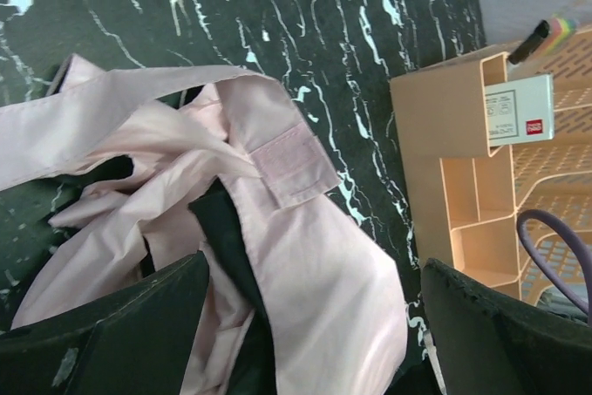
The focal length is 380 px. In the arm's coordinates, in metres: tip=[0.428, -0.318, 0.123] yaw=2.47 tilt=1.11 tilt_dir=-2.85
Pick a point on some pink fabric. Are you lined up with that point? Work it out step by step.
Pink fabric: pixel (347, 322)
Where the gripper would land if lowered vertically: (299, 255)
Error right in the picture ≈ 0.010 m
Error up in the picture ≈ -0.027 m
Picture right, in the arm's axes = (cos(yaw), sin(yaw)) = (cos(2.47), sin(2.47)) = (-0.783, 0.622)
Picture up, in the arm's axes = (-sin(yaw), cos(yaw)) = (-0.622, -0.783)
Move = error right · picture right + error up · picture up = 0.010 · (-0.783, 0.622) + (-0.027) · (-0.622, -0.783) = (0.009, 0.027) m
Goal = tip + move = (0.428, -0.318) + (0.009, 0.027) = (0.437, -0.291) m
Distance to move = √(0.009² + 0.027²) = 0.028 m
Lined up (within 0.02 m)? 0.028 ≥ 0.02, so no
